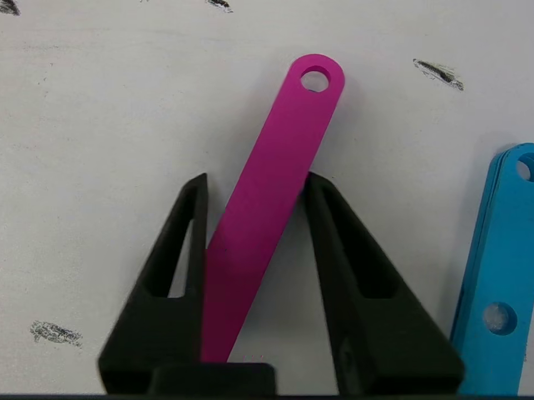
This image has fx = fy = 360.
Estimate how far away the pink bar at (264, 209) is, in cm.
11.8
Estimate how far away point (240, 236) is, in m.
0.115
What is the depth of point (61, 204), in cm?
12.9
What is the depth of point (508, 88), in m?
0.131
